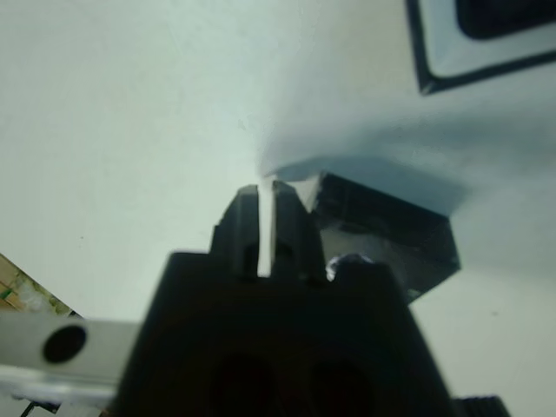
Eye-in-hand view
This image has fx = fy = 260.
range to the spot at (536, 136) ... 75 mm
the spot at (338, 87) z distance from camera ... 85 mm
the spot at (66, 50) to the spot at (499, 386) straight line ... 320 mm
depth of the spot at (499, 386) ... 167 mm
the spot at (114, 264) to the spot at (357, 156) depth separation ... 153 mm
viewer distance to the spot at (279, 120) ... 100 mm
